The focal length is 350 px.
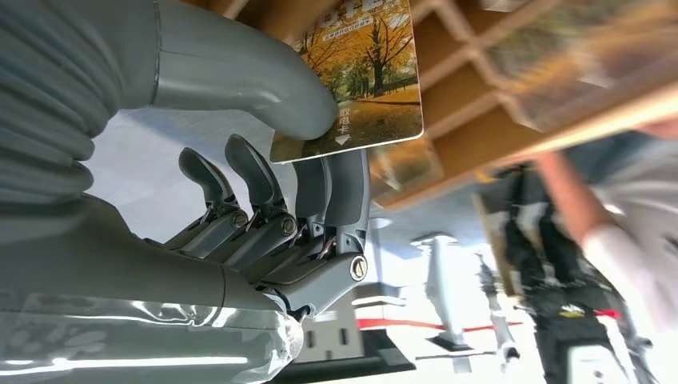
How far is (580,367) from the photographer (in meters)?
0.999

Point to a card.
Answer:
(363, 72)

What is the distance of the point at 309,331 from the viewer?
82.6cm
